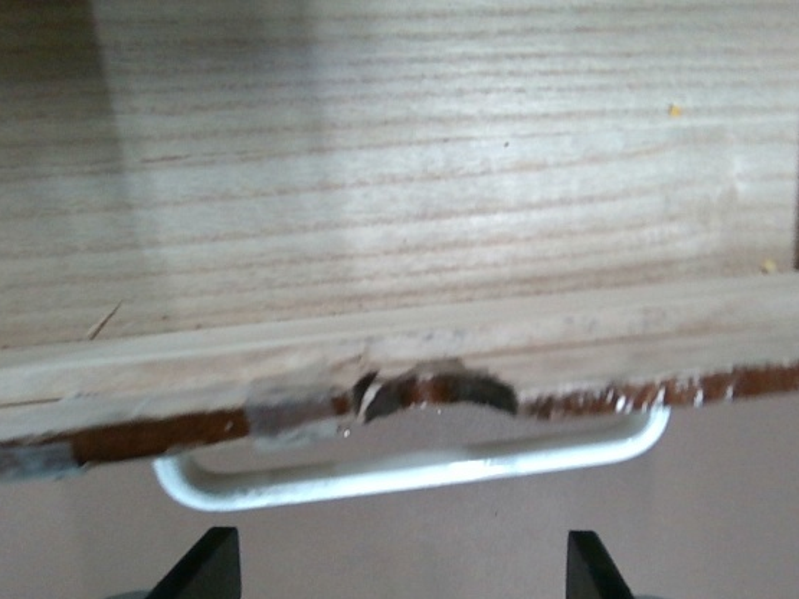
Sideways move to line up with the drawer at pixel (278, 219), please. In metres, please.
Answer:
0.043 metres to the left
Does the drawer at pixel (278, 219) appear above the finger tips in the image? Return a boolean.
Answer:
True
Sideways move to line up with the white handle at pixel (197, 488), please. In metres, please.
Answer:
0.064 metres to the left
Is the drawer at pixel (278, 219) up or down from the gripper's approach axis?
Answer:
Up
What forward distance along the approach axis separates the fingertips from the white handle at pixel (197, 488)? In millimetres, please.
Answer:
Around 10 millimetres
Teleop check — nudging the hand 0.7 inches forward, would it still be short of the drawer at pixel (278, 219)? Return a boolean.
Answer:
True
